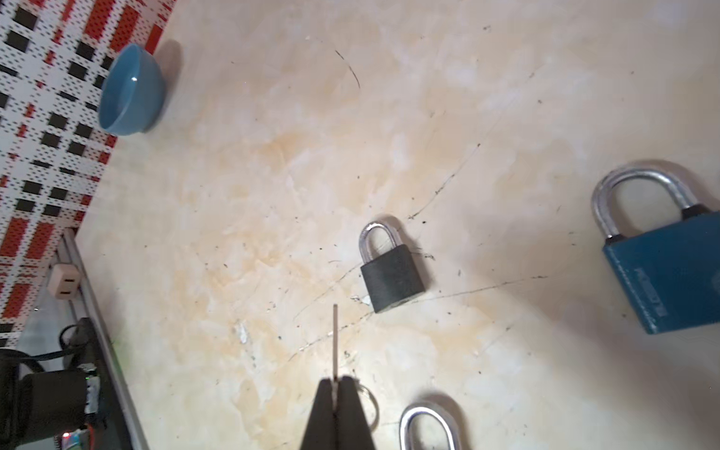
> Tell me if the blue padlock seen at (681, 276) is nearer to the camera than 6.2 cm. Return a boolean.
False
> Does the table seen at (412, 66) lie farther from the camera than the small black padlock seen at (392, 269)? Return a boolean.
True
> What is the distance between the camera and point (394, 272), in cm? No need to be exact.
Somewhere near 19 cm.
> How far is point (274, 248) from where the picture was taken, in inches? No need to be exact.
10 in or so.
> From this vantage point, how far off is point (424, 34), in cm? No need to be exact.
It's 22 cm away.
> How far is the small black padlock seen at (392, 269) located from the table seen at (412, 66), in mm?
They're about 131 mm apart.
